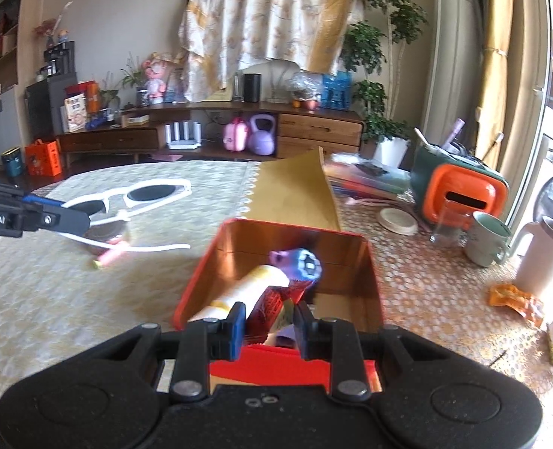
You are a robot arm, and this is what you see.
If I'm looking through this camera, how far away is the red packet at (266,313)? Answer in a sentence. It's 5.3 inches away.
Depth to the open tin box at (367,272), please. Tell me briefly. Around 12.2 inches.
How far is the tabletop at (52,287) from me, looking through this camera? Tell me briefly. About 11.6 inches.
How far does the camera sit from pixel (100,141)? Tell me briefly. About 72.5 inches from the camera.
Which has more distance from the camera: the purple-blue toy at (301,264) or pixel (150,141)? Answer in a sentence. Pixel (150,141), it's more distant.
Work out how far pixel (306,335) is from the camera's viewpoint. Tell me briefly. Close to 3.8 inches.
